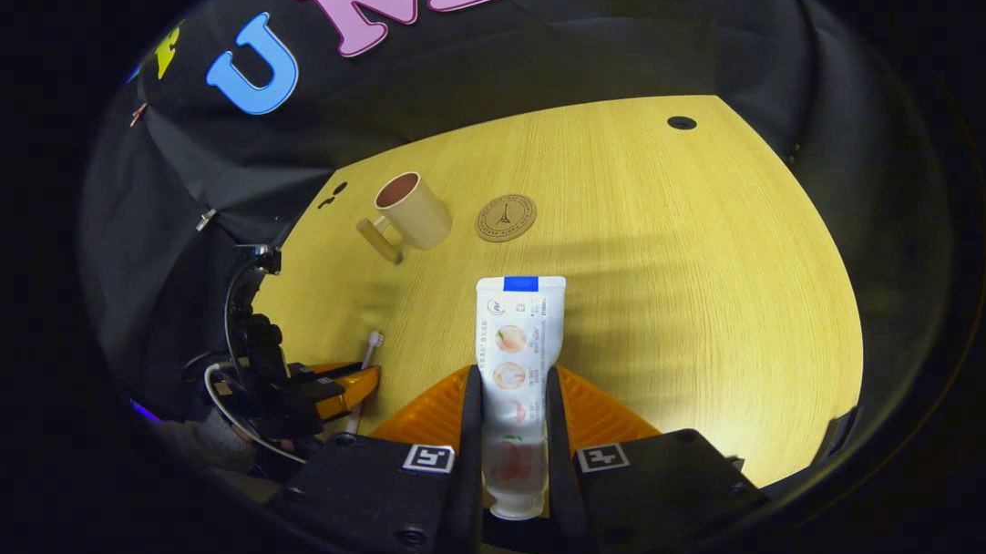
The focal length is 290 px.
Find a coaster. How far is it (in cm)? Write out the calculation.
Position in the image: (507, 216)
Endpoints: (477, 227), (535, 208)
Span in pixels = √((535 - 477)² + (227 - 208)²) = 61 px
Real span ≈ 8.9 cm
Distance = focal length × real span / span in pixels = 290 × 8.9 / 61 = 42.3 cm
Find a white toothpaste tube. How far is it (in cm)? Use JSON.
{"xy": [514, 347], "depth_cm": 12.4}
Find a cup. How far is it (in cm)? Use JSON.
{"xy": [412, 210], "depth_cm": 37.8}
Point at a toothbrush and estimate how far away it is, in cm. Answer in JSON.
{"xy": [364, 357], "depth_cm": 33.1}
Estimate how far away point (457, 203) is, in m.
0.475
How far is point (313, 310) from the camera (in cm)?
44.2
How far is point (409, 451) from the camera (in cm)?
6.1
